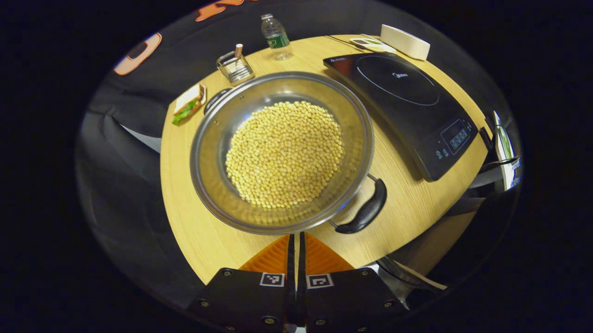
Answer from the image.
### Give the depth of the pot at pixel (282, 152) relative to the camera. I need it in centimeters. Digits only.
22.3

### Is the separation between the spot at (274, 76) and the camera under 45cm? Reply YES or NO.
YES.

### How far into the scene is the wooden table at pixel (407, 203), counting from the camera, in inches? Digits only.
7.0

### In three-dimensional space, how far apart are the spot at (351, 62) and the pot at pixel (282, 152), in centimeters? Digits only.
28.3

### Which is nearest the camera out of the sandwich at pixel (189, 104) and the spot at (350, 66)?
spot at (350, 66)

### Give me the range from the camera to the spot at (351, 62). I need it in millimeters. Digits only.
228

